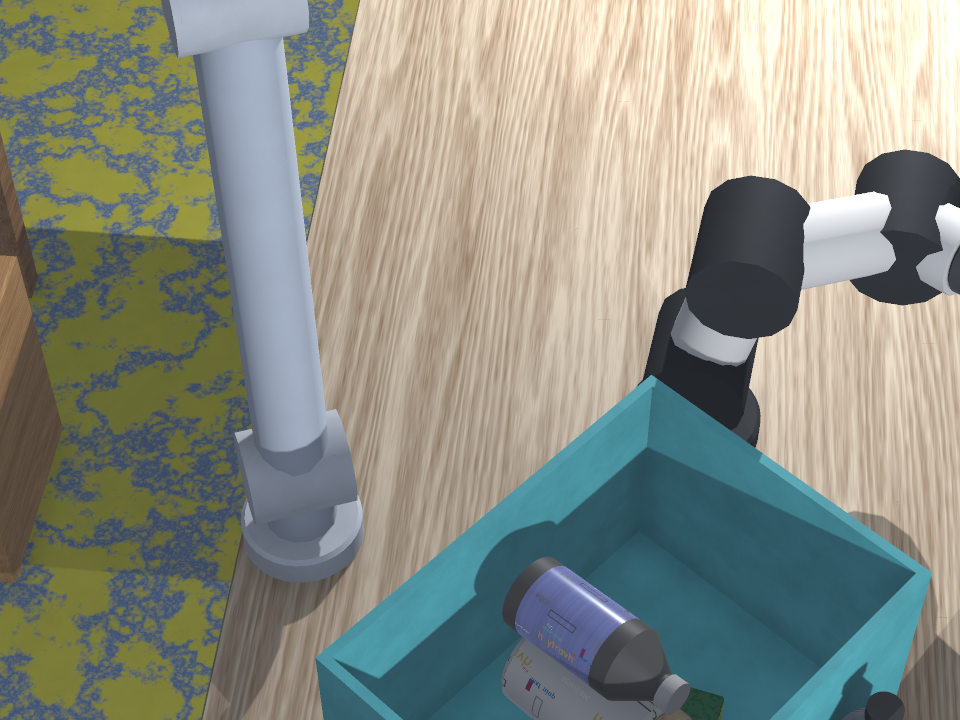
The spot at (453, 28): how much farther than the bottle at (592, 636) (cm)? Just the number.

78

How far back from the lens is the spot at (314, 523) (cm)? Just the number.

186

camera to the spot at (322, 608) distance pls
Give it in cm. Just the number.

187

